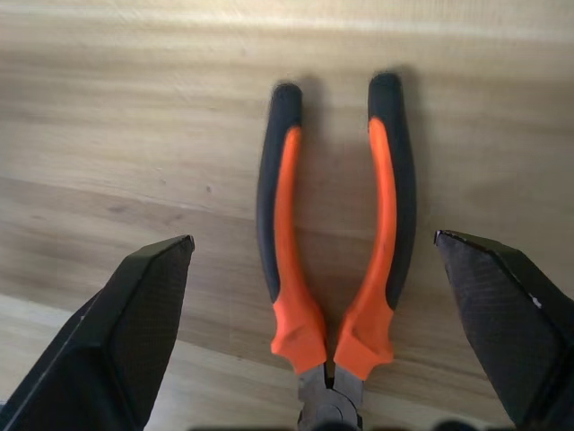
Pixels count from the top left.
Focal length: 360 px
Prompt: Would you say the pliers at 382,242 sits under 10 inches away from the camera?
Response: yes

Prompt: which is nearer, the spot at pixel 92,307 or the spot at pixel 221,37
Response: spot at pixel 92,307

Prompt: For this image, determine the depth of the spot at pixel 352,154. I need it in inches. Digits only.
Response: 5.4

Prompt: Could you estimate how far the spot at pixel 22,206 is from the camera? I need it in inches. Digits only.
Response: 7.1

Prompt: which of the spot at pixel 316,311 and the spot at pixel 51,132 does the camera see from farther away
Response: spot at pixel 51,132

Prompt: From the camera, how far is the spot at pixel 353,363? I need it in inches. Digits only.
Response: 4.8

